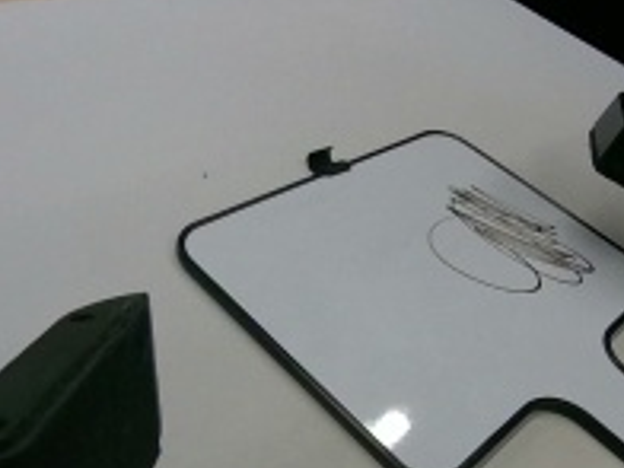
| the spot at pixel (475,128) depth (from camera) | 17.9 inches. |
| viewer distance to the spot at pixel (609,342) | 12.2 inches. |
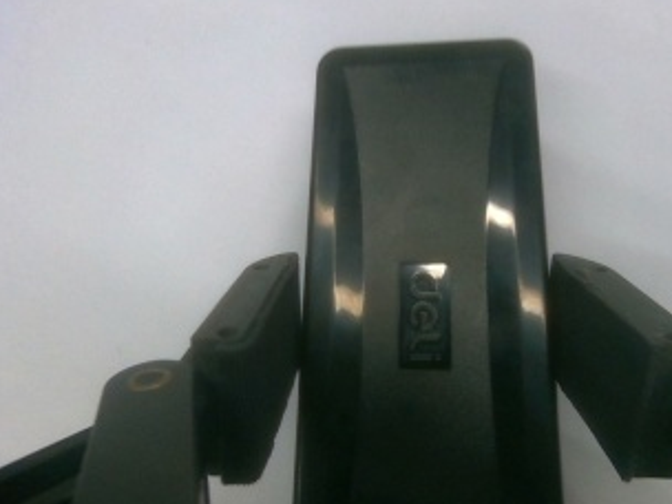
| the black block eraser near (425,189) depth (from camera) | 3.4 inches. |
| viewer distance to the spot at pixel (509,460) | 3.0 inches. |
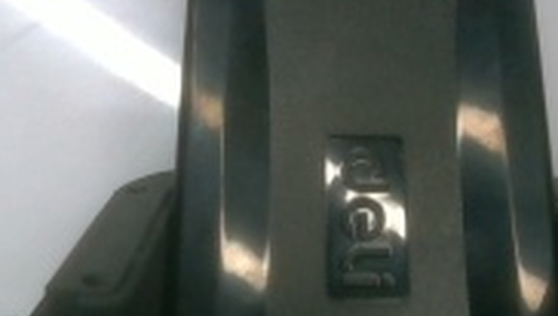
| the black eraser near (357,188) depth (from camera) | 3.0 inches. |
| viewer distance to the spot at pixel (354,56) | 3.2 inches. |
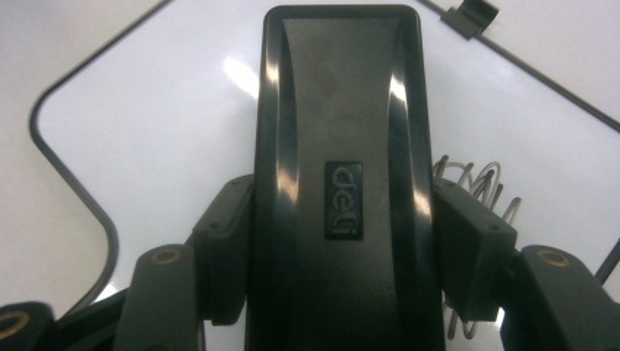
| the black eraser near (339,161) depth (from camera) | 3.1 inches. |
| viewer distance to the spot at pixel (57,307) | 4.5 inches. |
